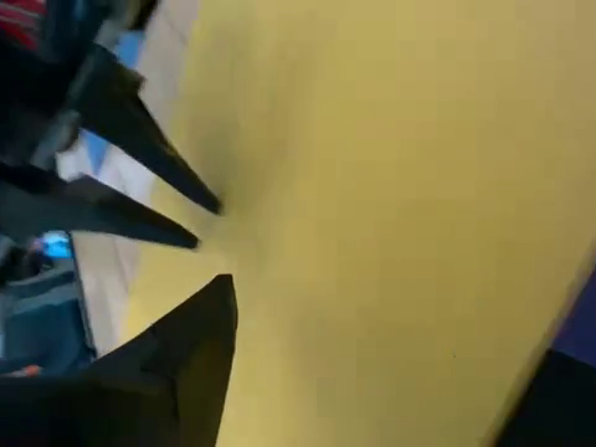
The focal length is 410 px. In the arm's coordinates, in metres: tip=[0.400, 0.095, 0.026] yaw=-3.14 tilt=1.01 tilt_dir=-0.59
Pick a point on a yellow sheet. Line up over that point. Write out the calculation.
Yellow sheet: pixel (416, 135)
Going straight down, the gripper lands at: (374, 291)
Gap right in the image ≈ 0.017 m
Gap up in the image ≈ 0.045 m
Image right, in the arm's axes = (cos(yaw), sin(yaw)) = (cos(-3.14), sin(-3.14)) = (-1.000, -0.002)
Image up, in the arm's axes = (-sin(yaw), cos(yaw)) = (0.002, -1.000)
Move = gap right × image right + gap up × image up = 0.017 × (-1.000, -0.002) + 0.045 × (0.002, -1.000) = (-0.017, -0.045) m
New position = tip + move = (0.400, 0.095) + (-0.017, -0.045) = (0.383, 0.050) m
Length of the move = √((-0.017)² + (-0.045)²) = 0.048 m
Lined up before moving (within 0.02 m)? 0.048 ≥ 0.02, so no
